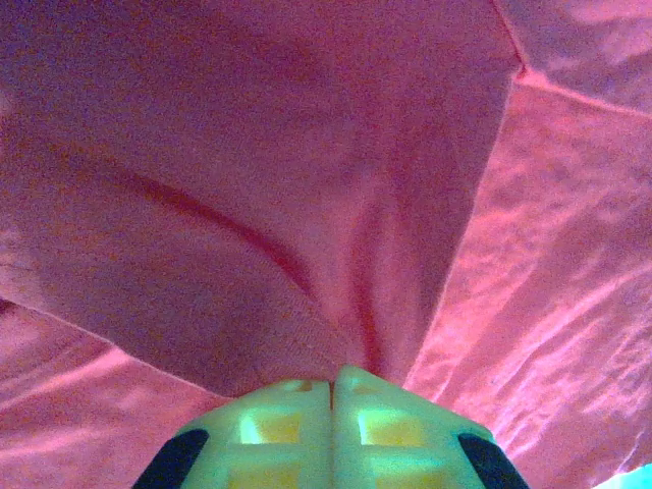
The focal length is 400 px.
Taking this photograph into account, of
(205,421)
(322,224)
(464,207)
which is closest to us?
(205,421)

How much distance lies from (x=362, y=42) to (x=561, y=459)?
29.3 cm

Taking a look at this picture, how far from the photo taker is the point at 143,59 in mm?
118

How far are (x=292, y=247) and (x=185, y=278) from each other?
0.039 metres

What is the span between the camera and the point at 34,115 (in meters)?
0.111

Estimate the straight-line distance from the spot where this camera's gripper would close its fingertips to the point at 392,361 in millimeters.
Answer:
90

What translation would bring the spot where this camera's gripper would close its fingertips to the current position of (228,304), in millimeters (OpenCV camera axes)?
(-35, -13, 45)

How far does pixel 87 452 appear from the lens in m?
0.152

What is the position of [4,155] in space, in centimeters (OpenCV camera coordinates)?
(-9.1, -2.5, 11.1)

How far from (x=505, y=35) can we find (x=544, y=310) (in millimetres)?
143

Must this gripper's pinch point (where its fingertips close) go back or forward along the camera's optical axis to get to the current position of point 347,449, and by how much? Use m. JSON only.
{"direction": "back", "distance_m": 0.033}

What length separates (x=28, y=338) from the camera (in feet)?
0.436

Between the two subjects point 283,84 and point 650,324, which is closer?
point 283,84

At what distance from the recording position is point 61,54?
0.361 ft

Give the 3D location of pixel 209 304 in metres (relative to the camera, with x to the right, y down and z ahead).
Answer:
(-0.040, 0.021, 0.136)

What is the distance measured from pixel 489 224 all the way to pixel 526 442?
15.6 cm

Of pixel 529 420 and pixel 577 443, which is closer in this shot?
pixel 529 420

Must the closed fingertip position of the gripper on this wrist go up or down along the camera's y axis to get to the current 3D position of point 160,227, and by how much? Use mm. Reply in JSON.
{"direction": "up", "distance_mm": 40}

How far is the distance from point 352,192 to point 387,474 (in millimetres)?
110

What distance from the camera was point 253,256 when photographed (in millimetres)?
141

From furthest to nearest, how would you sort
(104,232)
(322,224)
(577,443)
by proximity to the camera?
(577,443), (322,224), (104,232)

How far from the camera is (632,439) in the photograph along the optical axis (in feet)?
0.960

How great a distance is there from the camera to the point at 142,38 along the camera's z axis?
117mm

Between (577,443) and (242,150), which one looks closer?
(242,150)

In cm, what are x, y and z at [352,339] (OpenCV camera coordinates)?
(1.1, 4.0, 16.6)

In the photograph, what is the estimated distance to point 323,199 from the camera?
15.0 centimetres
